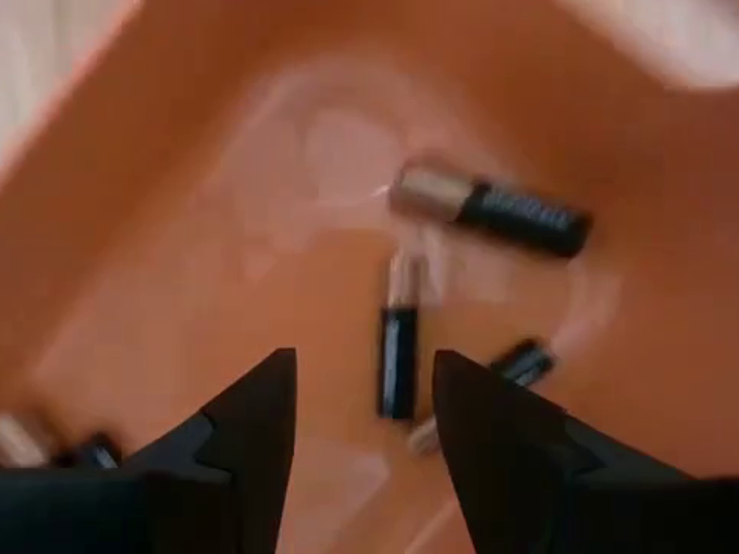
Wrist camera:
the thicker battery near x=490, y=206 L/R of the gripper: Right
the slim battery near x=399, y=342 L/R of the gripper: Right
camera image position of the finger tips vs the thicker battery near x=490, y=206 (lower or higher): Lower
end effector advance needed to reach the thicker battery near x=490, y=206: 3.4 cm
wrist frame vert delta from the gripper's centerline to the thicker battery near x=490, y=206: 2.8 cm up
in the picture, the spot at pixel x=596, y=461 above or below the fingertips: Below
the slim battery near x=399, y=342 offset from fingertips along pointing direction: 2.4 cm
